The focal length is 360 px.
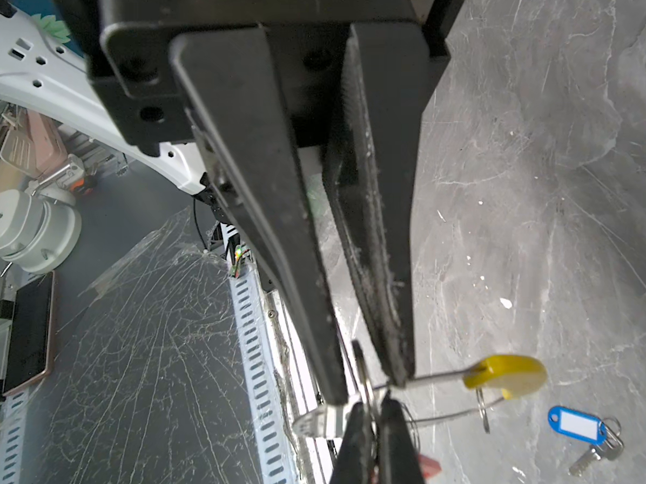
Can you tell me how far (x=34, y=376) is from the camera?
604 millimetres

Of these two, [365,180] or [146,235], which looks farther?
[146,235]

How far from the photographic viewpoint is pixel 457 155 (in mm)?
467

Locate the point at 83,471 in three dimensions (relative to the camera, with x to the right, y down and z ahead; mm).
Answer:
(-293, 264, 526)

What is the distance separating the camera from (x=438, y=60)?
0.112 metres

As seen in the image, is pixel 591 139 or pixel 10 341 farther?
pixel 10 341

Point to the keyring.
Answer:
(439, 376)

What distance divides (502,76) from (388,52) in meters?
0.498

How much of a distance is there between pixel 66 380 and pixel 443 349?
534 millimetres

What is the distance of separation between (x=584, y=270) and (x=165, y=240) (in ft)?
1.907

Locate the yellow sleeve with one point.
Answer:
(506, 373)

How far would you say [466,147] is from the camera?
0.465 m

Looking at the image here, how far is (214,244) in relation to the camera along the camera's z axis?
56.9 cm

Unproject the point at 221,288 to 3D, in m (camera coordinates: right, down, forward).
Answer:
(-0.136, 0.058, 0.539)

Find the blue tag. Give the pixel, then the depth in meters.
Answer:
(574,423), 0.325 meters

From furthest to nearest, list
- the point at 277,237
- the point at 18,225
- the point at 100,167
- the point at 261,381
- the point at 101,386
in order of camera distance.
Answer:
the point at 100,167 → the point at 18,225 → the point at 101,386 → the point at 261,381 → the point at 277,237

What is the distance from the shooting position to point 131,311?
58.9 cm

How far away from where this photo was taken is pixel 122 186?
0.701 m

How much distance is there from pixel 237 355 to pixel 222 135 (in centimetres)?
45.1

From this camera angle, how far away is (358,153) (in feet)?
0.280
